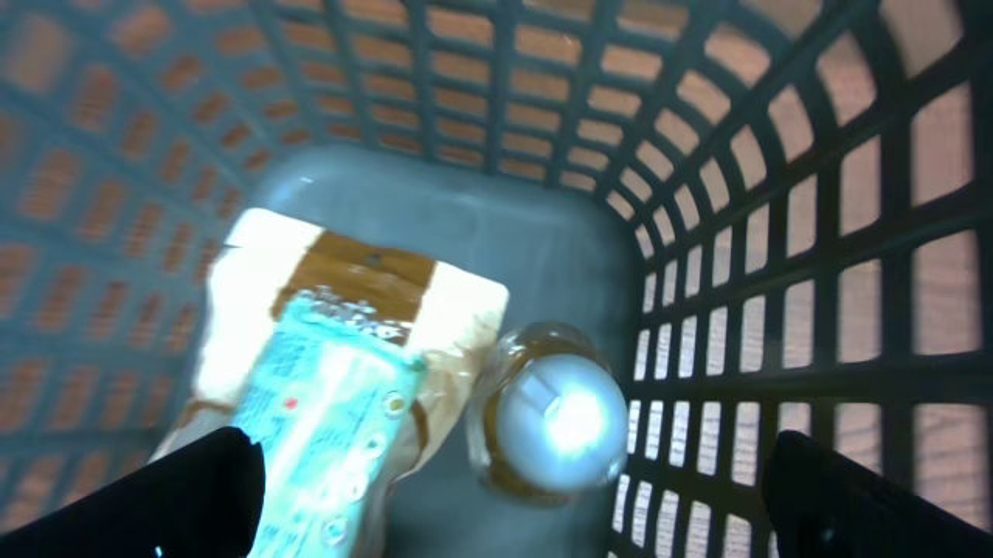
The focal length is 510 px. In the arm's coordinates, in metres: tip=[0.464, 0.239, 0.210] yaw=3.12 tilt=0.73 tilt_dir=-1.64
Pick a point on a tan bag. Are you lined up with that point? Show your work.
Tan bag: at (365, 287)
Going straight down, the gripper lands at: (487, 448)
Gap right in the image ≈ -0.064 m
Gap up in the image ≈ 0.075 m
Image right, in the arm's axes = (cos(yaw), sin(yaw)) = (cos(3.12), sin(3.12)) = (-1.000, 0.022)
Image up, in the arm's axes = (-sin(yaw), cos(yaw)) = (-0.022, -1.000)
Move = gap right × image right + gap up × image up = -0.064 × (-1.000, 0.022) + 0.075 × (-0.022, -1.000) = (0.062, -0.076) m
Goal = tip + move = (0.464, 0.239) + (0.062, -0.076) = (0.526, 0.163) m
Distance to move = √(0.062² + (-0.076)²) = 0.098 m
Lined up (within 0.02 m)? 0.098 ≥ 0.02, so no
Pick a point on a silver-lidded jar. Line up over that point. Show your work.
Silver-lidded jar: at (554, 419)
Going straight down, the gripper lands at: (487, 448)
Gap right in the image ≈ 0.015 m
Gap up in the image ≈ 0.007 m
Image right, in the arm's axes = (cos(yaw), sin(yaw)) = (cos(3.12), sin(3.12)) = (-1.000, 0.022)
Image up, in the arm's axes = (-sin(yaw), cos(yaw)) = (-0.022, -1.000)
Move = gap right × image right + gap up × image up = 0.015 × (-1.000, 0.022) + 0.007 × (-0.022, -1.000) = (-0.015, -0.007) m
Goal = tip + move = (0.464, 0.239) + (-0.015, -0.007) = (0.449, 0.232) m
Distance to move = √((-0.015)² + (-0.007)²) = 0.017 m
Lined up already (within 0.02 m)? 0.017 < 0.02, so yes
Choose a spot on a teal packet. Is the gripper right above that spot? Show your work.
Teal packet: at (325, 427)
Going straight down, the gripper lands at: (487, 448)
Gap right in the image ≈ -0.070 m
Gap up in the image ≈ 0.003 m
Image right, in the arm's axes = (cos(yaw), sin(yaw)) = (cos(3.12), sin(3.12)) = (-1.000, 0.022)
Image up, in the arm's axes = (-sin(yaw), cos(yaw)) = (-0.022, -1.000)
Move = gap right × image right + gap up × image up = -0.070 × (-1.000, 0.022) + 0.003 × (-0.022, -1.000) = (0.070, -0.005) m
Goal = tip + move = (0.464, 0.239) + (0.070, -0.005) = (0.534, 0.234) m
Distance to move = √(0.070² + (-0.005)²) = 0.070 m
Lined up (within 0.02 m)? 0.070 ≥ 0.02, so no
